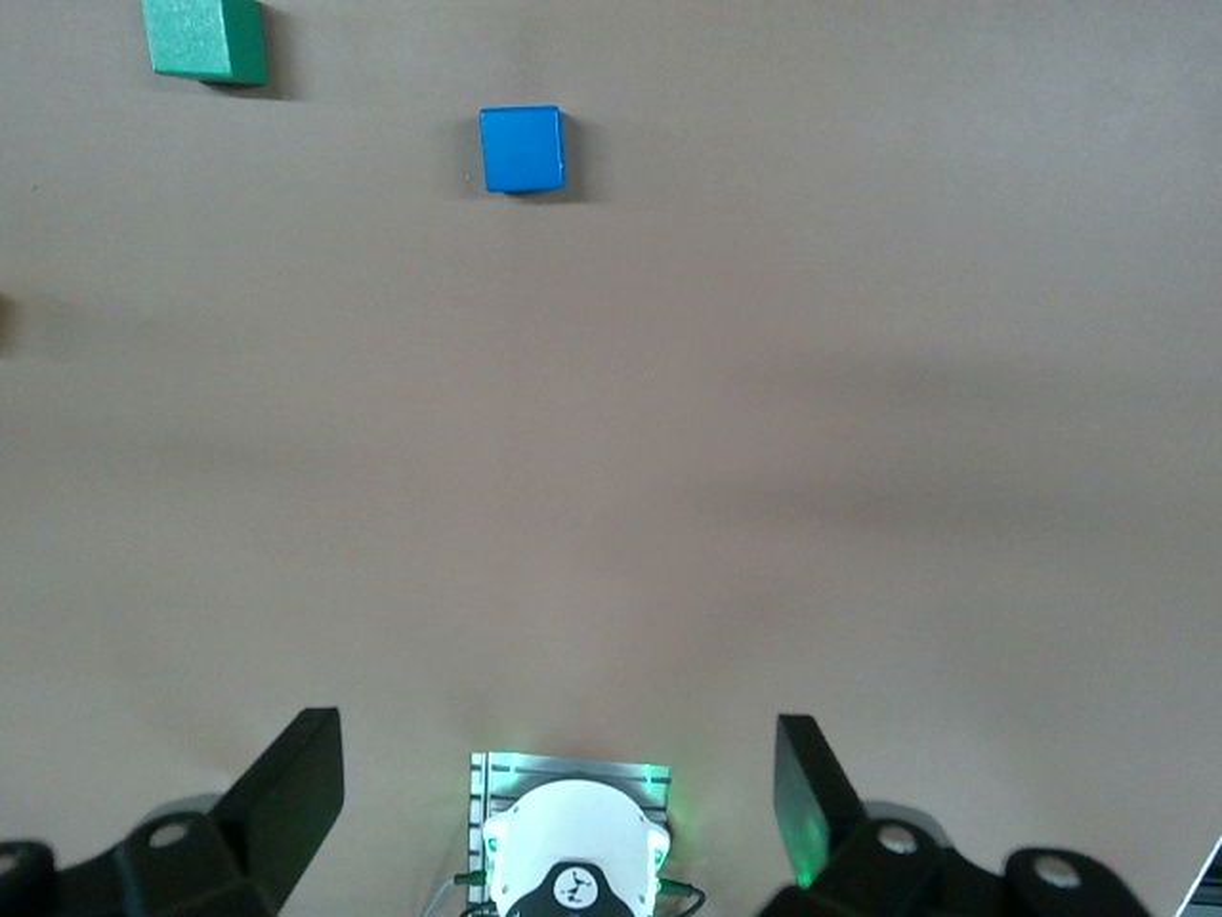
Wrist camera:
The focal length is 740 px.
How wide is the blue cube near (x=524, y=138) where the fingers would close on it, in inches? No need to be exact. 2
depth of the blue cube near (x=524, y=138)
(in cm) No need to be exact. 47
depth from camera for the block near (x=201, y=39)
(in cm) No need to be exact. 44
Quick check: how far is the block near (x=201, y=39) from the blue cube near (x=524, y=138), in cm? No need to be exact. 20
